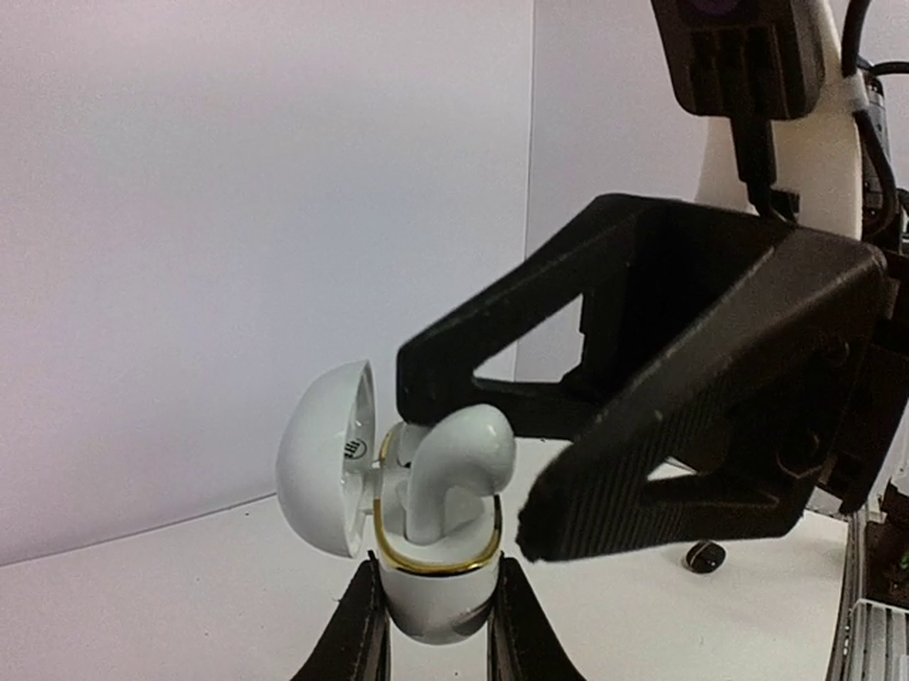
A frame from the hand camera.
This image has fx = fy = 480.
Prompt: Please report the distance between the lens and the case at x=324, y=457. Round it.
Response: 7 centimeters

Prompt: Operator check: the case at x=324, y=457 left or right of TCP?
Response: left

